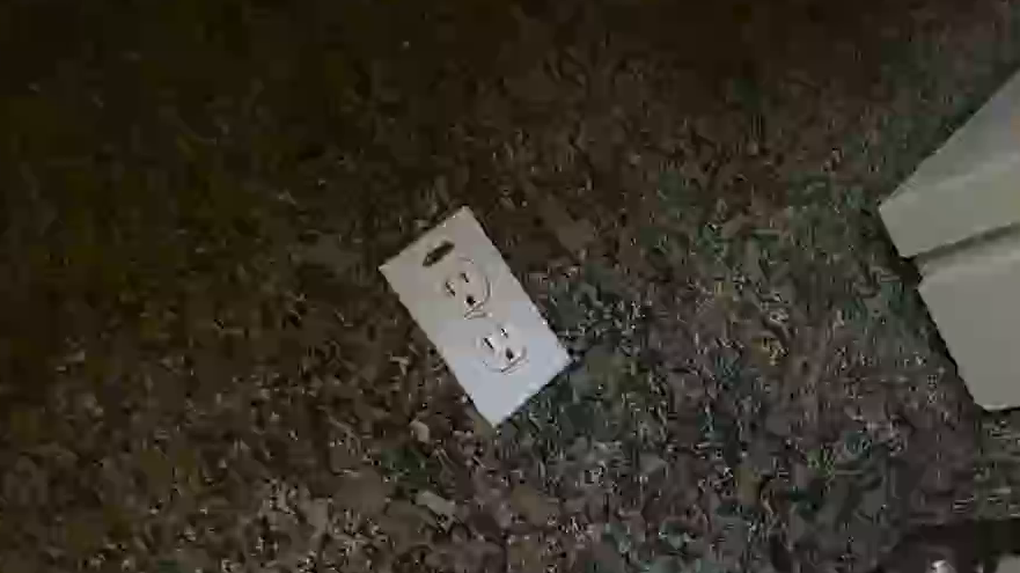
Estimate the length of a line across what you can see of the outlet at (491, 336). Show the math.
Real span: about 11.1 cm
Edge pixels: (421, 236), (532, 394)
Span in pixels = sqrt((532 - 421)^2 + (394 - 236)^2) = 193 px
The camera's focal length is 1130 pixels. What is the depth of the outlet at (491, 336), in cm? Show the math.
Depth = focal length * real span / span in pixels = 1130 * 11.1 / 193 = 65.0 cm
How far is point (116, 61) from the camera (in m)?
0.560
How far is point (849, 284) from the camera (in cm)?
80.6
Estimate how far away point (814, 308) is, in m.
0.784
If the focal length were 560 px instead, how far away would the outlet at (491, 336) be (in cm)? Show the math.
Depth = focal length * real span / span in pixels = 560 * 11.1 / 193 = 32.2 cm
